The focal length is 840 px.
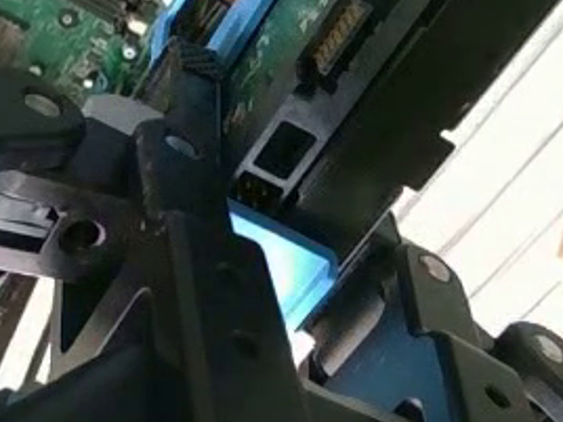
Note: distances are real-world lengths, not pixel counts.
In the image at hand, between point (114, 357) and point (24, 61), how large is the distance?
414 millimetres

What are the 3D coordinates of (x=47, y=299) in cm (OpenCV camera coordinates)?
(-14.9, 5.6, 52.3)

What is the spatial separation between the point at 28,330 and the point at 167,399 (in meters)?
0.45

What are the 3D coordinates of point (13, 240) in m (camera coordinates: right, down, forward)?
(-0.036, 0.004, 0.110)

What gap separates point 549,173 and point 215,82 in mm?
416

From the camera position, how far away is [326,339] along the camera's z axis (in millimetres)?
134

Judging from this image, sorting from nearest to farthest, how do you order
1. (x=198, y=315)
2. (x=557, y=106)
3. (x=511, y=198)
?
(x=198, y=315)
(x=557, y=106)
(x=511, y=198)

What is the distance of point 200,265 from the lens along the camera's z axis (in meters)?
0.09

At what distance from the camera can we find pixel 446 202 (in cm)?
53.3

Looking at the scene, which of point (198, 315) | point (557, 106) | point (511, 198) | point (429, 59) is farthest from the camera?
point (511, 198)

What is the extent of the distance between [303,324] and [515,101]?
39.1cm

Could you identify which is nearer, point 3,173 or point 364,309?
point 3,173

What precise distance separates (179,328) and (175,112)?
0.177 feet

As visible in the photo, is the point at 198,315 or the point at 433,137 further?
the point at 433,137

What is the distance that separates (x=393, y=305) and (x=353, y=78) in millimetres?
33

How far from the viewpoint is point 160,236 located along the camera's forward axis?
94mm

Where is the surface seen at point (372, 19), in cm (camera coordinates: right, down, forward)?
(1.2, -2.6, 11.3)

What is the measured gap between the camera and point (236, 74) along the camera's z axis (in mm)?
143

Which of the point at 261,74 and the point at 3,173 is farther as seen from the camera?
the point at 261,74

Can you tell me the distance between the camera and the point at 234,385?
76 mm

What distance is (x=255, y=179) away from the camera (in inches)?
4.97

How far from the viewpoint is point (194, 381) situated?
74 millimetres

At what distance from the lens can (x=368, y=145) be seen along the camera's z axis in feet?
0.40
